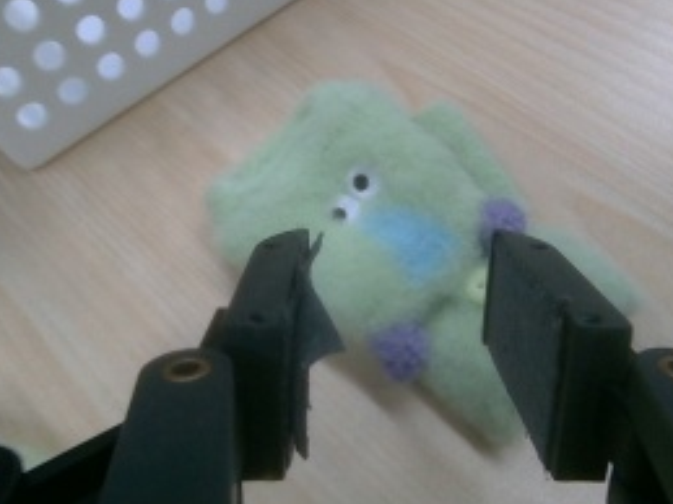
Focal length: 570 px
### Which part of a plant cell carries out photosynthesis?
The chloroplast

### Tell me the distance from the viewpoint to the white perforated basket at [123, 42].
Roughly 18.5 centimetres

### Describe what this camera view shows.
A fuzzy green plush-like item with googly eyes, a blue patch and purple pom-poms lies on a light wood-grain surface. Two dark gripper fingers reach in from the bottom, and part of a pale container with round holes is visible in the upper left corner.

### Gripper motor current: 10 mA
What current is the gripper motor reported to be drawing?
10 mA

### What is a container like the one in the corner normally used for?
Storing or carrying things

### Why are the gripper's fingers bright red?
The gripper's fingers aren't red; they are black or very dark.

